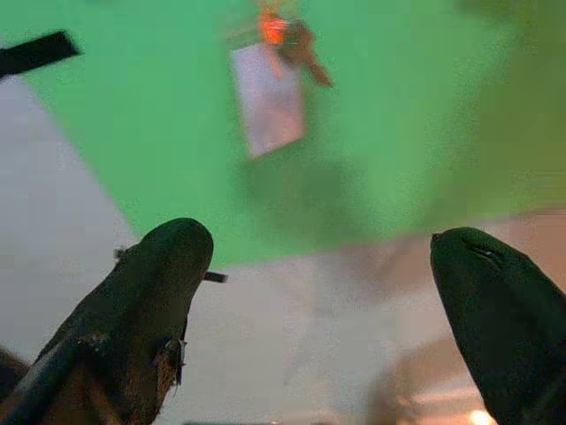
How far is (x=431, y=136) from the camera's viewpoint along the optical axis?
309 mm

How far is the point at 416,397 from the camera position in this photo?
0.767m

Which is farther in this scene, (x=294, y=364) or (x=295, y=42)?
(x=294, y=364)

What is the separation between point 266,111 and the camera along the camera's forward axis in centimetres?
25.8

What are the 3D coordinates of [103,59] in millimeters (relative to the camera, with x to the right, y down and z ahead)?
(-127, -106, 248)

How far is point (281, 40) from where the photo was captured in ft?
0.748

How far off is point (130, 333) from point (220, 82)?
9.23 inches

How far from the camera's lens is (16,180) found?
1.028 feet

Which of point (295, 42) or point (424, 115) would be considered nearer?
point (295, 42)

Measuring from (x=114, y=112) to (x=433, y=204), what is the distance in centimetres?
30.3

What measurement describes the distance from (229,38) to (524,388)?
0.248 metres

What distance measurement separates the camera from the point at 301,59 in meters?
0.245

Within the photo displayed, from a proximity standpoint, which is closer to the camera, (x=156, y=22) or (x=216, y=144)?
(x=156, y=22)

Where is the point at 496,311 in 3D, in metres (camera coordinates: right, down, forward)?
(0.042, 0.020, 0.071)

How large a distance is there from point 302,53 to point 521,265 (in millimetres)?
210

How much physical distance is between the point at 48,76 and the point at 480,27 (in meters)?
0.309

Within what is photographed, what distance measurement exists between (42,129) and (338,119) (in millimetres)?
235

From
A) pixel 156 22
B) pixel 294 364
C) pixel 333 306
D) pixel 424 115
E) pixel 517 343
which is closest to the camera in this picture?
pixel 517 343

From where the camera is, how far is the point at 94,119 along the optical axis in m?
0.277

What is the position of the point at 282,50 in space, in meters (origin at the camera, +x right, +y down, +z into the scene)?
(-0.002, -0.105, 0.232)

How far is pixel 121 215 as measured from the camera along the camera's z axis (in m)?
0.347

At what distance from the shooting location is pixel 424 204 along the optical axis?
0.363m

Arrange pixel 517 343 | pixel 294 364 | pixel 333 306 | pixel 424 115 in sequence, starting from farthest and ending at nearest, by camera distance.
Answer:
pixel 294 364 → pixel 333 306 → pixel 424 115 → pixel 517 343
